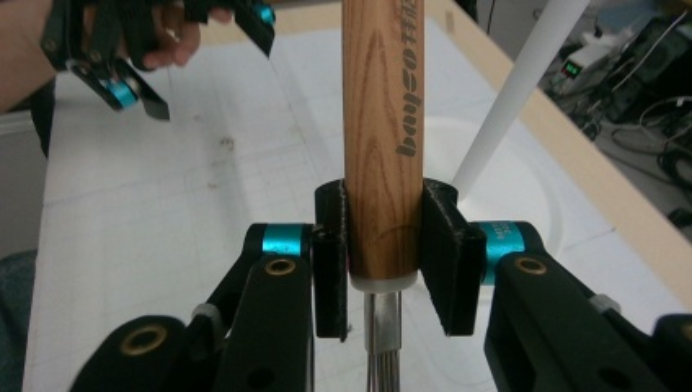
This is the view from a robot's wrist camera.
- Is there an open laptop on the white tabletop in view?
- No, no laptop is visible.
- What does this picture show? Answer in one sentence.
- A black gripper with teal bands holds a wooden-handled utensil with metal wires over a white-topped table, with a person's hand and another gripper at the upper left and cables on the right.
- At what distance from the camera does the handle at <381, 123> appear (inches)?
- 3.3 in
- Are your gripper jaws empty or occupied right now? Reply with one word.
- Occupied
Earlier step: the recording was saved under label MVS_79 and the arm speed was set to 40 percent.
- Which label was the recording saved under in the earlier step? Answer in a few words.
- MVS_79
